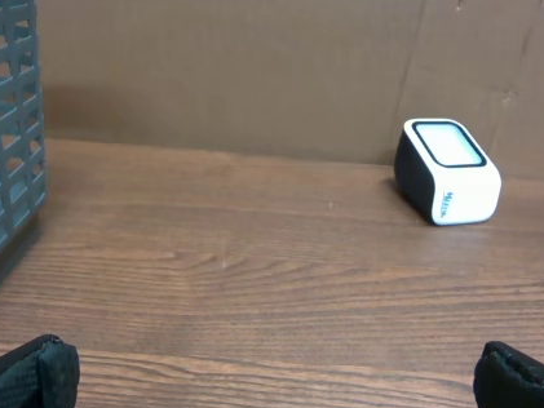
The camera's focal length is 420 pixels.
Input: What's nearer the camera in this picture, the spot at pixel (397, 394) or the spot at pixel (282, 182)?
Output: Should be the spot at pixel (397, 394).
Input: For this image, determine the depth of the spot at pixel (262, 393). Give it in cm.
Output: 27.6 cm.
Input: Estimate how far from the lens the spot at pixel (432, 61) is. Give it in cm.
Output: The camera is 55.9 cm from the spot at pixel (432, 61).
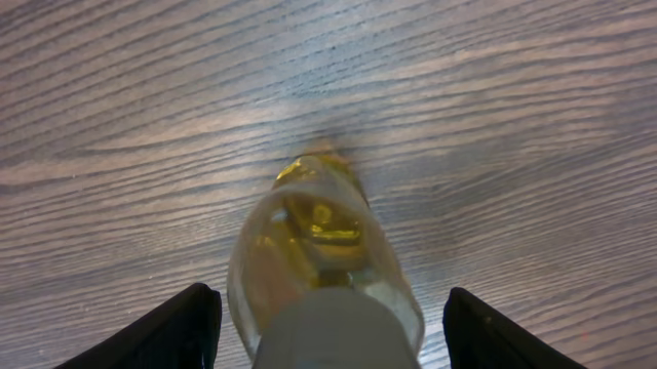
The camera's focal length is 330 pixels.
Input: For this image, determine the depth of the spot at pixel (211, 132). Give it in cm.
Output: 19.4 cm.
Input: Estimate how far from the lens the spot at pixel (67, 309) is. Give it in cm.
Output: The camera is 21.1 cm from the spot at pixel (67, 309).
